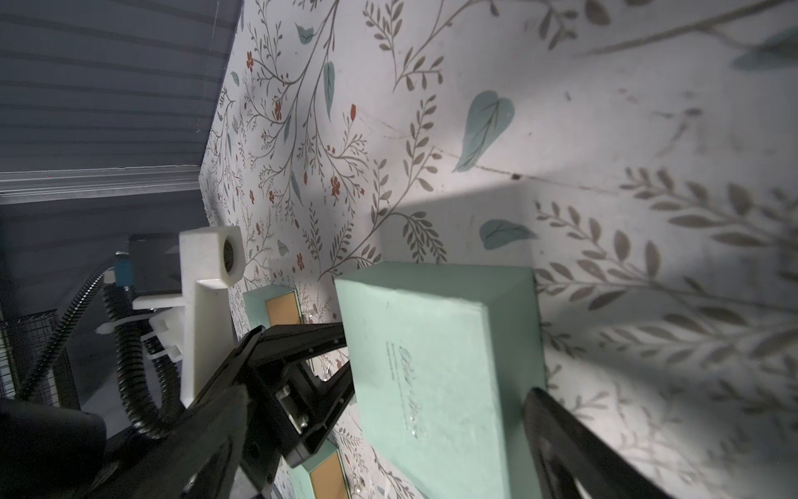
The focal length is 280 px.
(1) Please say if the box at (442, 328) is on the left or right of the tool.
Solution: right
(2) Give me the depth of the box at (442, 328). Measure in mm. Roughly is fine.
Solution: 97
(3) To point my fingers straight at the box at (442, 328), up or down in my image?
Solution: up
